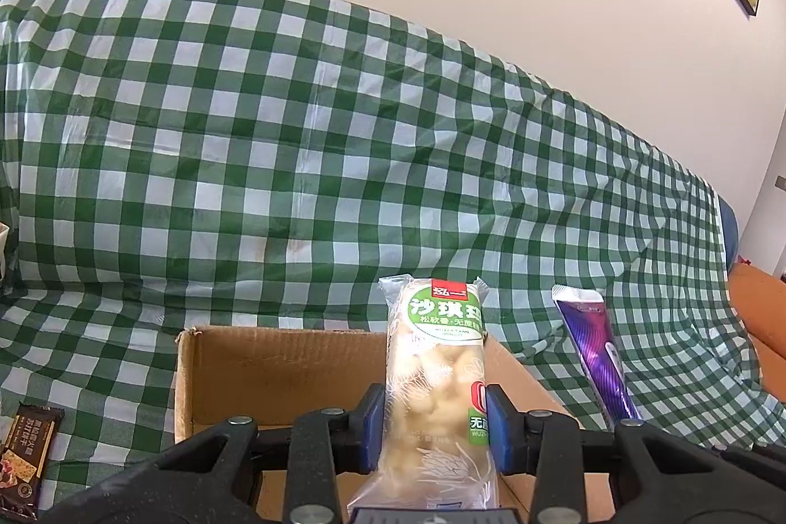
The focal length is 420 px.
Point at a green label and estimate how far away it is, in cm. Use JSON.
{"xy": [450, 321], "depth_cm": 16.6}
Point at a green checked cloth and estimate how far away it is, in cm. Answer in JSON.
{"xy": [211, 148], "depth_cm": 42.6}
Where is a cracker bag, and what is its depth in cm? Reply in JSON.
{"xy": [435, 454], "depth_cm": 13.1}
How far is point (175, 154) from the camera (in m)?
0.396
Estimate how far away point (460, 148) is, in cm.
59.5
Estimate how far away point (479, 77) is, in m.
0.594
